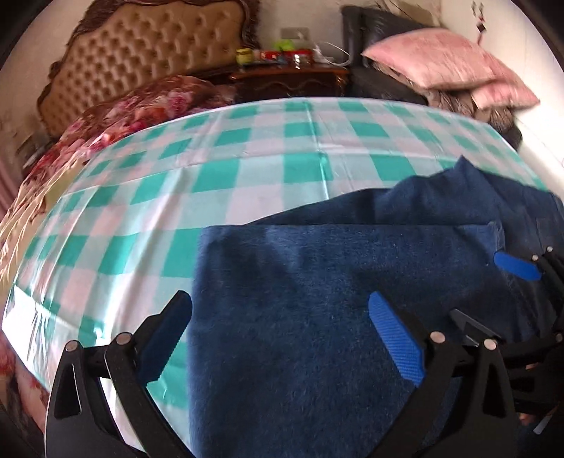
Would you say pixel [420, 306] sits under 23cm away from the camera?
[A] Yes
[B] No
A
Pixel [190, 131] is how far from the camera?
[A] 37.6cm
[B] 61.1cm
A
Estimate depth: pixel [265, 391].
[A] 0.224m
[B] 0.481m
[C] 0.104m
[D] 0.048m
C
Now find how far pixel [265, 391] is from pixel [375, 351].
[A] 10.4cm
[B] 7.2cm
B
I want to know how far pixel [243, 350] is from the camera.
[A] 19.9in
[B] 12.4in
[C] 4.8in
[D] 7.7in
C
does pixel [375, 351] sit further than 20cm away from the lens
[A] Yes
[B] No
B
